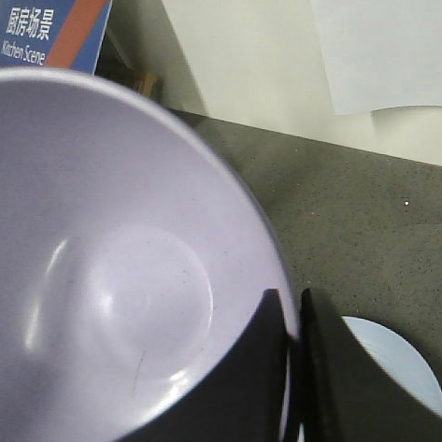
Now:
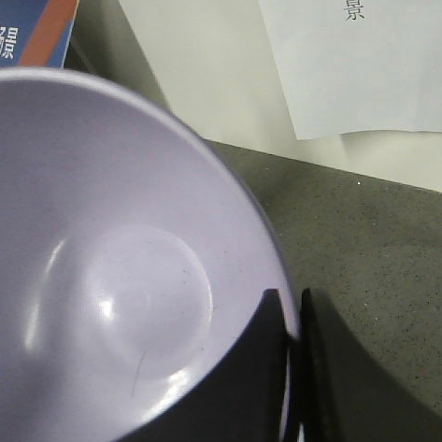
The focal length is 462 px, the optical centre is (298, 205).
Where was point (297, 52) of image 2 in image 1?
[338, 30]
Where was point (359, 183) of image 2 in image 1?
[390, 164]
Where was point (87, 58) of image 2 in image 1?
[116, 41]
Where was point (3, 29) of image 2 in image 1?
[38, 11]
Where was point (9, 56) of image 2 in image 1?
[45, 38]
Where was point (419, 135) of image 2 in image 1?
out of view
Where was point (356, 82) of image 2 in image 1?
[395, 60]
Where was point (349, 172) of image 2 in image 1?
[379, 153]
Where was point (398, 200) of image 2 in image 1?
[430, 180]
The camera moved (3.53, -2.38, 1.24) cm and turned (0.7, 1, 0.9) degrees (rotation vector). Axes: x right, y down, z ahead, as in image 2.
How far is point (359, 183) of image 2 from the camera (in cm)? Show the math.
In image 1: (390, 164)
Lens distortion: small
With the camera's turn undone = (390, 164) rotated by (-0.7, -1, -0.9) degrees = (381, 168)
Disparity in x = 381 - 359 = 22 px
Pixels from centre = 381 - 298 = 83 px
Depth = (focal length · move right - pixels from centre · move ahead) / disparity = (462 · 3.53 - 83 · 1.24) / 22 = (1630.86 - 102.92) / 22 = 1527.94 / 22 = 69.5 cm
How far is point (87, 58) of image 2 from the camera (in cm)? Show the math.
In image 1: (116, 41)
Lens distortion: small
With the camera's turn undone = (116, 41) rotated by (-0.7, -1, -0.9) degrees = (105, 49)
Disparity in x = 105 - 87 = 18 px
Pixels from centre = 105 - 298 = -193 px
Depth = (focal length · move right - pixels from centre · move ahead) / disparity = (462 · 3.53 - (-193) · 1.24) / 18 = (1630.86 - (-239.32)) / 18 = 1870.18 / 18 = 103.9 cm
